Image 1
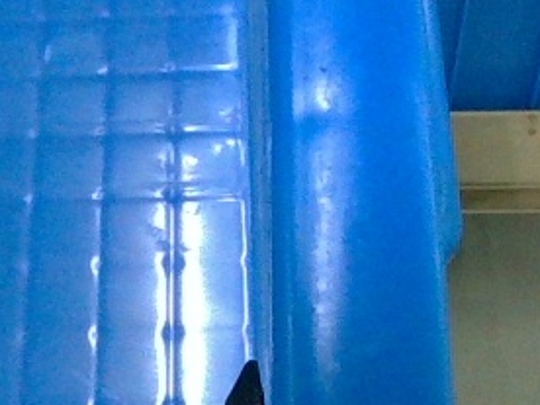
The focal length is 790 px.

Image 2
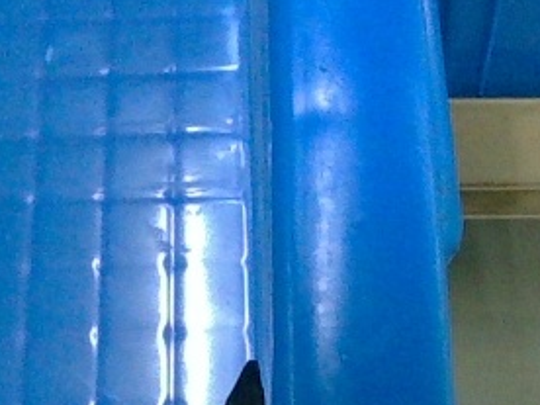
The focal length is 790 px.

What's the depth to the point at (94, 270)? 23.3 centimeters
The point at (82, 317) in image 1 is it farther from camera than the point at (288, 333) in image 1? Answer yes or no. yes
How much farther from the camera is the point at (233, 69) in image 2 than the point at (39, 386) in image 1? 3.5 centimeters
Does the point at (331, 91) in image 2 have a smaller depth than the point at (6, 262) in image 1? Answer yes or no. yes
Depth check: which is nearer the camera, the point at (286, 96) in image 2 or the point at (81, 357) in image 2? the point at (286, 96) in image 2
